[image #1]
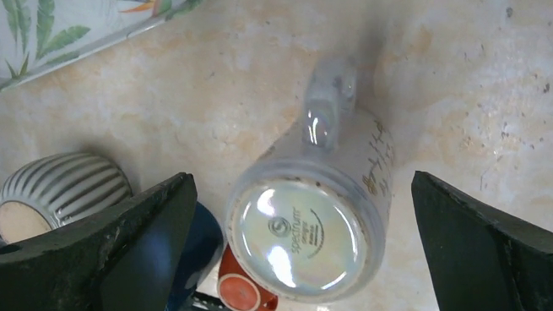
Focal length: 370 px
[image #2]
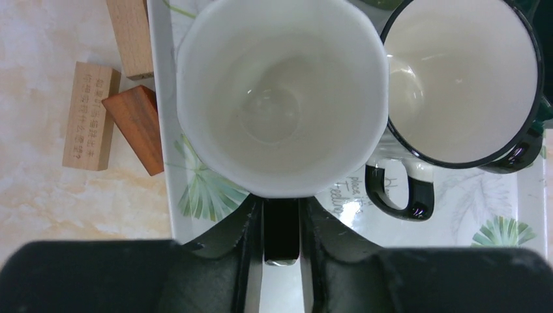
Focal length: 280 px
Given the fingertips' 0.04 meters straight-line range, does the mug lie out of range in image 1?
no

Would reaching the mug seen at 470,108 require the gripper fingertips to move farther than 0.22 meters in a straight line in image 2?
no

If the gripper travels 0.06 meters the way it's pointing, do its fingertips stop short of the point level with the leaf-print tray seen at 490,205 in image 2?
no

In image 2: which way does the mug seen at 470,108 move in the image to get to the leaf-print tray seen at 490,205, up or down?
down

